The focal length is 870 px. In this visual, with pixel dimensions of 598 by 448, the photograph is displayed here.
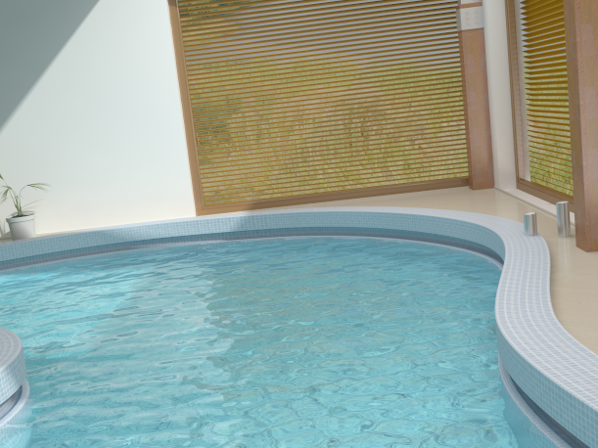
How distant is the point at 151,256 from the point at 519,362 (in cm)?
733

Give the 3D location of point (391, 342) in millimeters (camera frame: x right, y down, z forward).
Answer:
(665, 863, 6297)

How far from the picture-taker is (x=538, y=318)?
17.4 feet

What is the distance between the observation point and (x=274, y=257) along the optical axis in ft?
33.6

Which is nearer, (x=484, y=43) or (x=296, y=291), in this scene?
(x=296, y=291)

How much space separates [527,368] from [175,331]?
3.53 m

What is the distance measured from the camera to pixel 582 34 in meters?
7.17

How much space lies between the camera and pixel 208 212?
12913 mm

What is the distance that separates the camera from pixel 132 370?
20.6 ft

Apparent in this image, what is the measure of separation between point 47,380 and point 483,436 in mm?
3331

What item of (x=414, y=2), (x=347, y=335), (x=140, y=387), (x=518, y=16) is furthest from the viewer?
(x=414, y=2)

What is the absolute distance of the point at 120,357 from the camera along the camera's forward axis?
6.66 metres

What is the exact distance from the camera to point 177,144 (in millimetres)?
12605

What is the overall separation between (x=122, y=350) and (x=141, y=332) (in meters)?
0.54

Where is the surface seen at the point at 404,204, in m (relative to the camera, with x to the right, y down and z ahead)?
(1.40, -0.25, 11.66)

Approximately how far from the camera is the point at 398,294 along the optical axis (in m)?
7.74

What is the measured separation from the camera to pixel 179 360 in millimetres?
6413

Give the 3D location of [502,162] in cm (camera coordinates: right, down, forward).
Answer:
(276, -82, 1197)

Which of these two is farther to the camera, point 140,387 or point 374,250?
point 374,250

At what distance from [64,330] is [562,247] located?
177 inches

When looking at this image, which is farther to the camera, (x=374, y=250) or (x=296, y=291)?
(x=374, y=250)

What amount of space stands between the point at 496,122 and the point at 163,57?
15.5ft

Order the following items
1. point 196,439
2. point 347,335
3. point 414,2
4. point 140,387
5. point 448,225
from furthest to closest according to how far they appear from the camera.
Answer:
point 414,2 → point 448,225 → point 347,335 → point 140,387 → point 196,439
